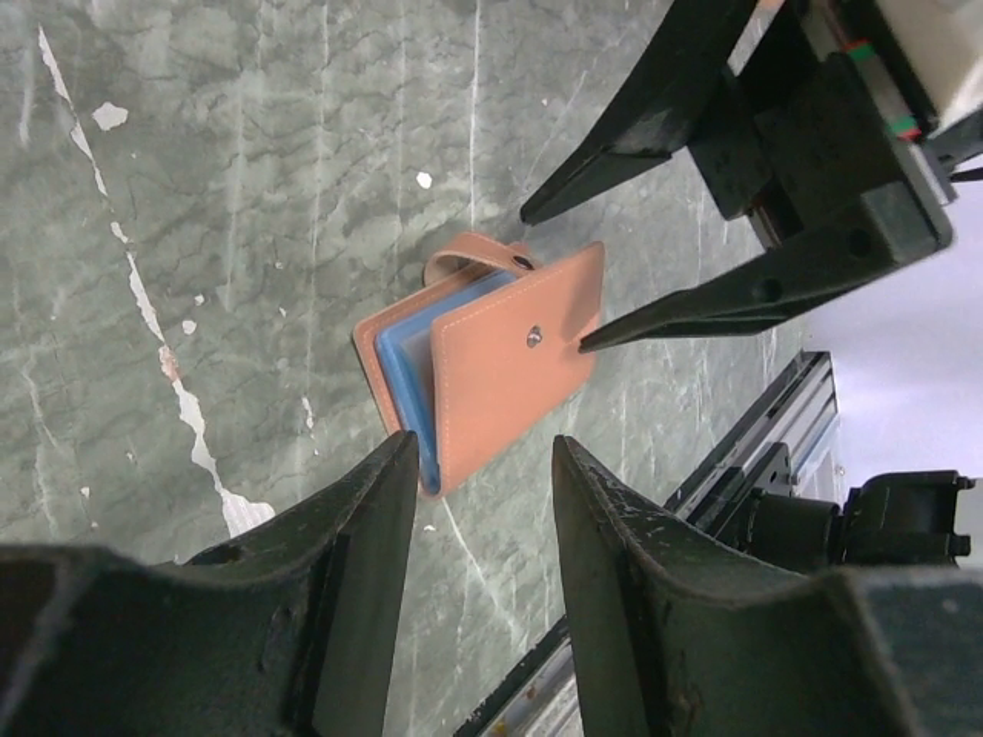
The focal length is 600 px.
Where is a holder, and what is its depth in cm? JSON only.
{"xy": [499, 361], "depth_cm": 22.2}
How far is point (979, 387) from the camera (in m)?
0.591
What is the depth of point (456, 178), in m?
0.257
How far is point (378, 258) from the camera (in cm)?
22.7
